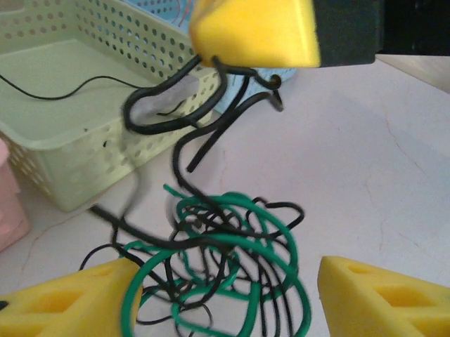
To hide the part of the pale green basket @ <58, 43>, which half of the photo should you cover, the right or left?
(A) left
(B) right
A
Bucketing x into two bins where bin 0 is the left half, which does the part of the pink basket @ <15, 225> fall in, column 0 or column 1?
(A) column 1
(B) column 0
B
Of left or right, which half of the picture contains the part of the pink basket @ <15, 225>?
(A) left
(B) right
A
